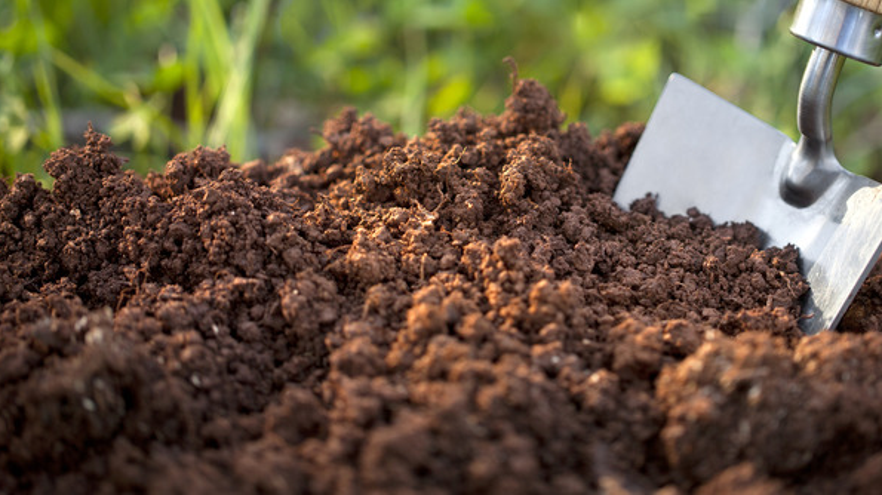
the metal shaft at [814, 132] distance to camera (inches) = 12.6
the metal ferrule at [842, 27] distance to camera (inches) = 12.0
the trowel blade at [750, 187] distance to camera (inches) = 13.2
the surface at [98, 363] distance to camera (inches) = 9.7
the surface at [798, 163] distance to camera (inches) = 12.9
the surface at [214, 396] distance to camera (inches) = 10.1
